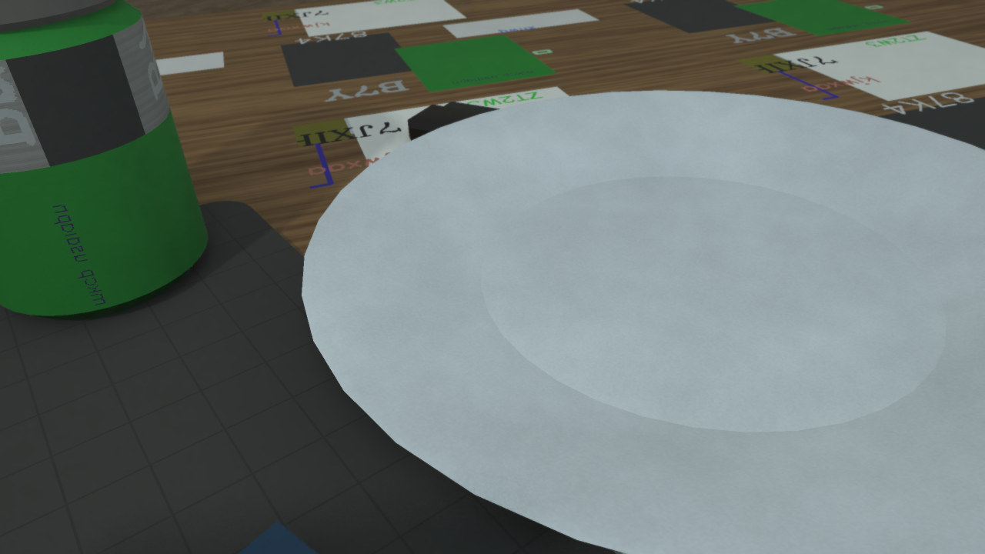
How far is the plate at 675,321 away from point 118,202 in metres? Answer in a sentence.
Taking depth into account, the plate at 675,321 and point 118,202 are 0.154 metres apart.
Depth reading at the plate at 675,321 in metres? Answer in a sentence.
Seen from the camera, the plate at 675,321 lies at a depth of 0.192 metres.
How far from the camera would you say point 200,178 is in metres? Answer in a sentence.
The camera depth at point 200,178 is 0.288 metres.
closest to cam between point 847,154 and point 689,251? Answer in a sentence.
Looking at point 847,154 and point 689,251, the camera sits closer to point 689,251.
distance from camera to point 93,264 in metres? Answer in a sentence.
The range from the camera to point 93,264 is 0.191 metres.
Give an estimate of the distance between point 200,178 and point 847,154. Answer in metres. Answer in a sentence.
Point 200,178 and point 847,154 are 0.252 metres apart.
